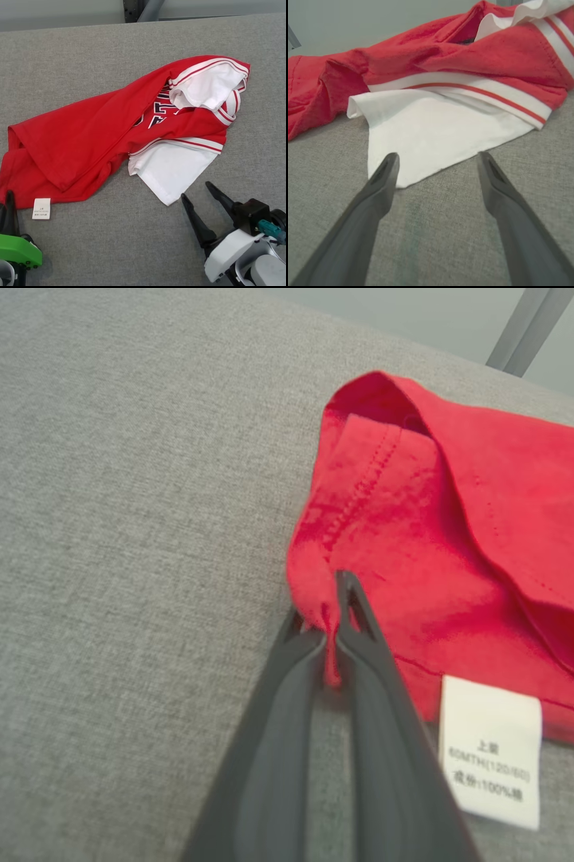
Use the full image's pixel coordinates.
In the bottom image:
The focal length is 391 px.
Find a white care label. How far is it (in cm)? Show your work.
Position in the image: (491, 750)
Edges: (488, 818), (490, 686)
Size in the image = √((490 − 488)² + (818 − 686)²) = 132 px
True size ≈ 3.2 cm
Distance from the camera = focal length × true size ÷ size in the image = 391 × 3.2 ÷ 132 = 9.5 cm
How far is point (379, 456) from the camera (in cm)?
12.3
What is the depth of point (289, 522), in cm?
14.0
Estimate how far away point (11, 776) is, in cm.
8.3
